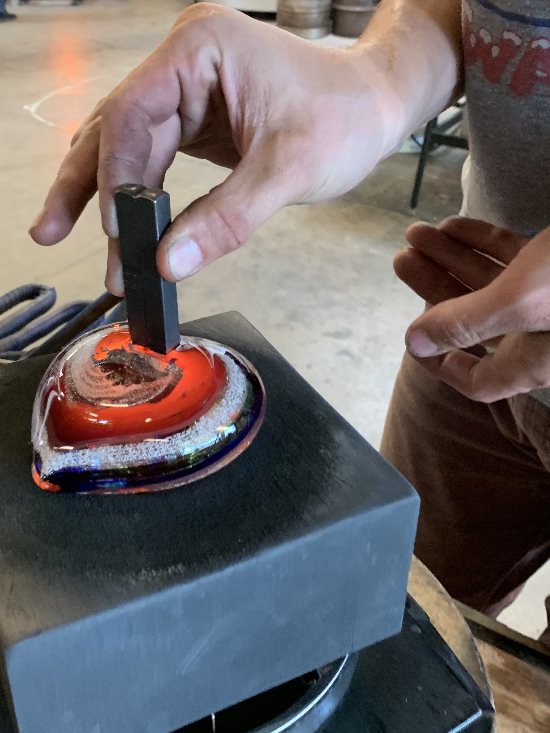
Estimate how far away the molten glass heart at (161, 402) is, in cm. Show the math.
Endpoints: (33, 407), (264, 407)
True size ≈ 15.6 cm
Size in pixels = 264 − 33 = 231 px
Focal length ≈ 760 px
Depth = focal length × true size / size in pixels = 760 × 15.6 / 231 = 51.3 cm
